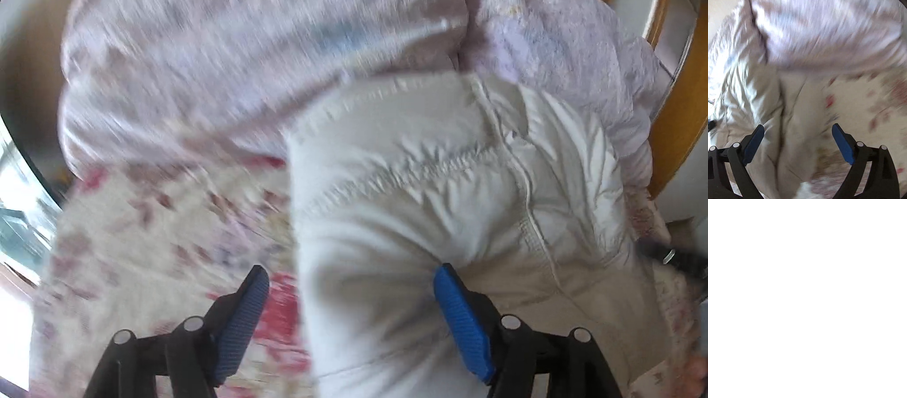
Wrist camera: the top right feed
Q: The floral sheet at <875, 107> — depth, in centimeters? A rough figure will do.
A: About 18 centimeters
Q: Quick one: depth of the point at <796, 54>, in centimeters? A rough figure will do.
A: About 28 centimeters
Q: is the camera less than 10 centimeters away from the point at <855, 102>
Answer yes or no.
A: No
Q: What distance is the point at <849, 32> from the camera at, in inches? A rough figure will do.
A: About 8 inches
